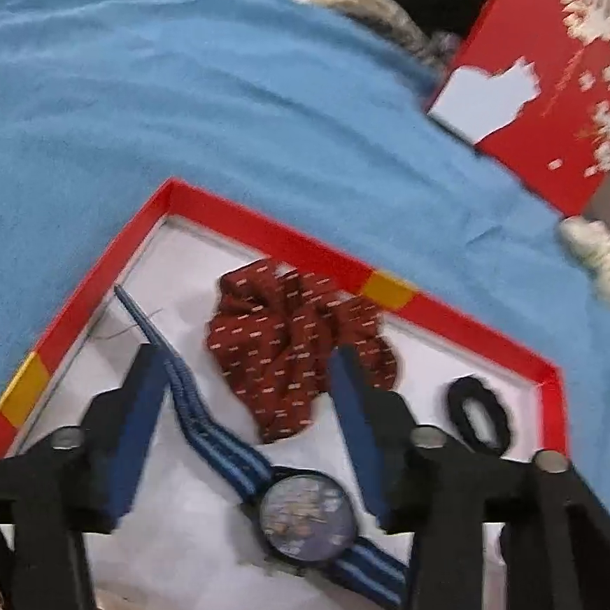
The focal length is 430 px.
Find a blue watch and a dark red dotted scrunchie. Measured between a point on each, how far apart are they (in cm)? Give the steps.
Blue watch: at (301, 512), depth ≈ 13.2 cm
Dark red dotted scrunchie: at (278, 326), depth ≈ 15.7 cm
Offset across the image ≈ 6.6 cm
Depth offset = 15.7 − 13.2 = 2.5 cm
Distance = √(offset across the image² + depth offset²) = √(6.6² + 2.5²) = 7.1 cm
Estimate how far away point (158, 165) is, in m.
0.238
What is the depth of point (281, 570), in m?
0.125
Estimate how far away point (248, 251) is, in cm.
21.5
